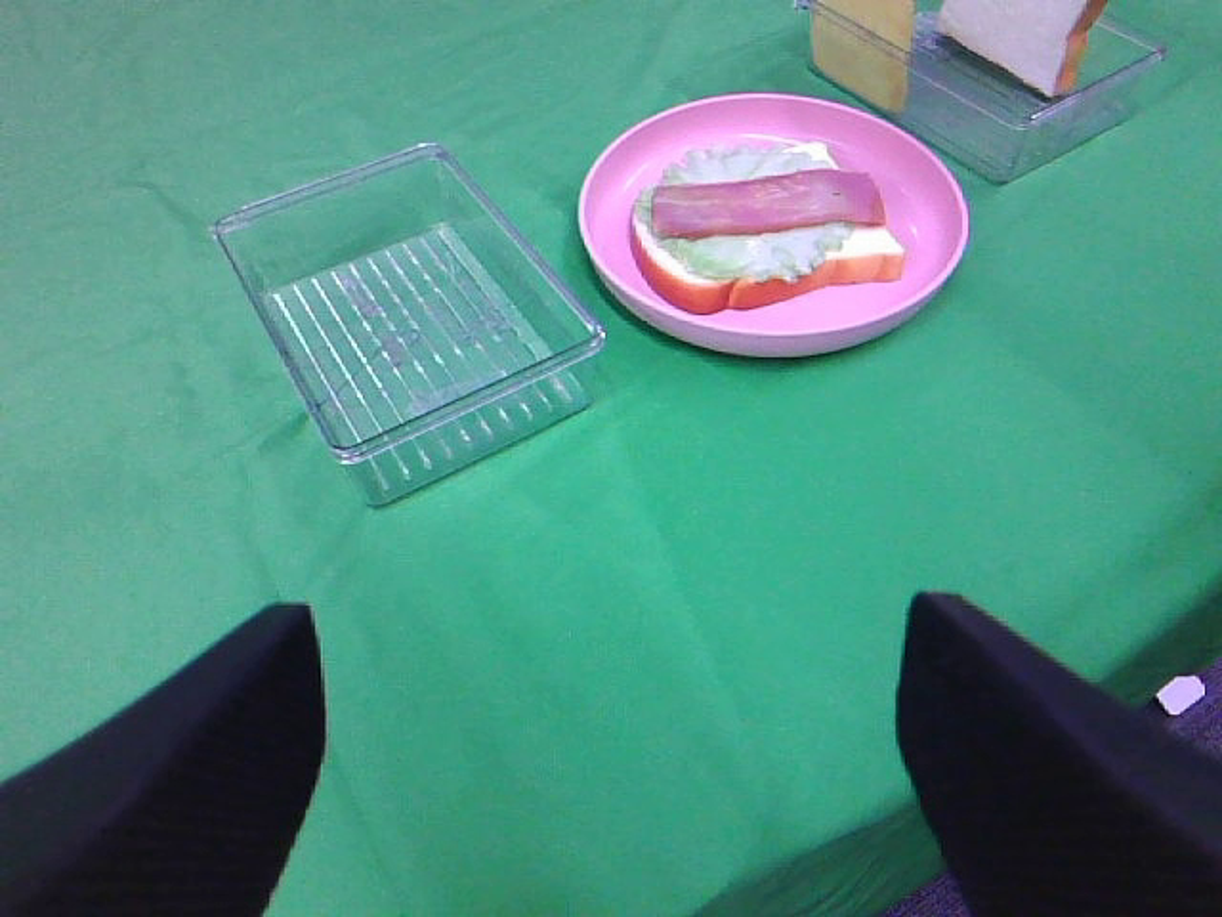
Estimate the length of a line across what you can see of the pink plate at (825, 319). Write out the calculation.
True span ≈ 20.7 cm
Edge pixels: (581, 225), (967, 225)
Span in the image = 967 − 581 = 386 px
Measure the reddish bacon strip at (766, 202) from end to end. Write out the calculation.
True span ≈ 12.5 cm
Edge pixels: (652, 211), (878, 194)
Span in the image = √((878 − 652)² + (211 − 194)²) = 227 px
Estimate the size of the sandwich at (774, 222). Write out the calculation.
True span ≈ 14.0 cm
Edge pixels: (630, 240), (884, 209)
Span in the image = √((884 − 630)² + (240 − 209)²) = 256 px
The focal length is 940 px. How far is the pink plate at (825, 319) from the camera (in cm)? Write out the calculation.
Depth = focal length × true span ÷ span in the image = 940 × 20.7 ÷ 386 = 50.4 cm
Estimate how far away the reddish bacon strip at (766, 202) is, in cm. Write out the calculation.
Depth = focal length × true span ÷ span in the image = 940 × 12.5 ÷ 227 = 51.8 cm
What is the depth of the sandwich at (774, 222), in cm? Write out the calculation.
Depth = focal length × true span ÷ span in the image = 940 × 14.0 ÷ 256 = 51.4 cm
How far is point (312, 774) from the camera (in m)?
0.117
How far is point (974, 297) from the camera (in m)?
0.512
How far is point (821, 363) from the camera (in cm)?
48.5
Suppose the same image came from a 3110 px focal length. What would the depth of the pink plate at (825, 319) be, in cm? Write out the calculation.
Depth = focal length × true span ÷ span in the image = 3110 × 20.7 ÷ 386 = 166.8 cm
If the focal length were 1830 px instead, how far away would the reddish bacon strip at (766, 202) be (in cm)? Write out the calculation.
Depth = focal length × true span ÷ span in the image = 1830 × 12.5 ÷ 227 = 100.8 cm
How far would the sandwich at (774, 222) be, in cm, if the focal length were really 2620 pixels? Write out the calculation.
Depth = focal length × true span ÷ span in the image = 2620 × 14.0 ÷ 256 = 143.3 cm
